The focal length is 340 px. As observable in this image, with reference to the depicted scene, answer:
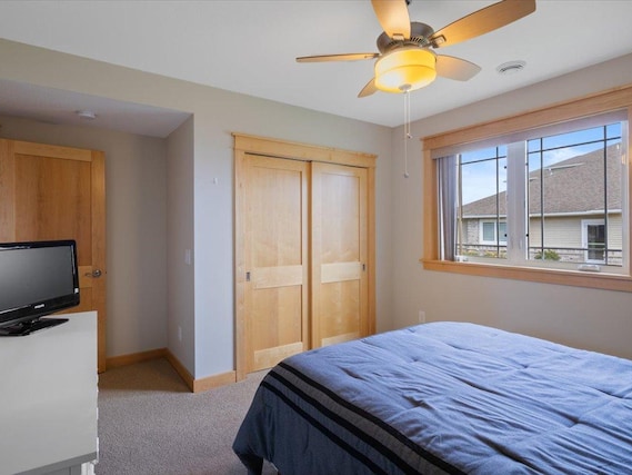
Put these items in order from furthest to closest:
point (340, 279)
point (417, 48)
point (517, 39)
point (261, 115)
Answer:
point (340, 279) > point (261, 115) > point (517, 39) > point (417, 48)

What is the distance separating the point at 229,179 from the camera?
120 inches

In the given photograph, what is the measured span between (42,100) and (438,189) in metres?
3.68

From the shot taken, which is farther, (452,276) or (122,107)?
(452,276)

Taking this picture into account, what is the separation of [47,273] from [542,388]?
2.61 metres

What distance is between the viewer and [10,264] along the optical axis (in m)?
1.72

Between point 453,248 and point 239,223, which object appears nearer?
point 239,223

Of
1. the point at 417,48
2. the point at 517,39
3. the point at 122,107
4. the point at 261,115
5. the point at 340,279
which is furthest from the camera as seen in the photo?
the point at 340,279

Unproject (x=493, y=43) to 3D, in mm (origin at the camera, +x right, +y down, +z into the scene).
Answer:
(1189, -1298, 2355)

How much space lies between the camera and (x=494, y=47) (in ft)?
7.86

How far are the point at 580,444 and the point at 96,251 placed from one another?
3617 millimetres

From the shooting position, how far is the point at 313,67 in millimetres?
2607

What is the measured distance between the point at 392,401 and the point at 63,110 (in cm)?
326

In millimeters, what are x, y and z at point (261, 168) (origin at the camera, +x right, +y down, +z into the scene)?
(-527, -660, 3268)

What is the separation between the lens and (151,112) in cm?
285

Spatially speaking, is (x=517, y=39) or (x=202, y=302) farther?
(x=202, y=302)

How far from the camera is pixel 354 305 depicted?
3957 millimetres

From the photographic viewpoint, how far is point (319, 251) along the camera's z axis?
364 centimetres

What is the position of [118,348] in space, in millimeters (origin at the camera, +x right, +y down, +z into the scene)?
(-2017, 1132, 3410)

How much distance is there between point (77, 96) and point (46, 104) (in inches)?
15.1

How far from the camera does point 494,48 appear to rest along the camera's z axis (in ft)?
7.91

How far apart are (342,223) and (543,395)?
2627 mm

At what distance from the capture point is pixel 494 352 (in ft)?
6.26
